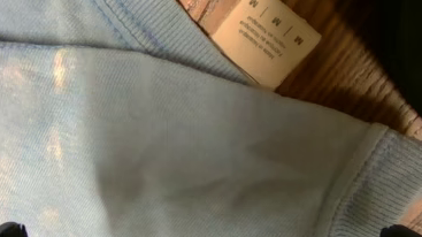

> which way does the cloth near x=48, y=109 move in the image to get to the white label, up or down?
Up
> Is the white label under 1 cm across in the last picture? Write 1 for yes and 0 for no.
0
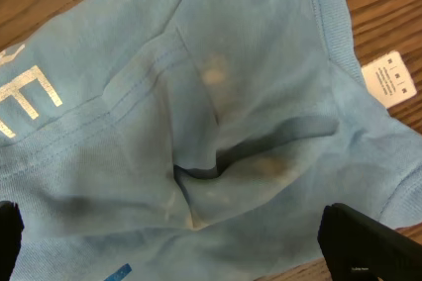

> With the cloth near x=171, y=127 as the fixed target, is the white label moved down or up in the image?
Down
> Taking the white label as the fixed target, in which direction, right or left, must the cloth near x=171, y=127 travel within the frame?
Right
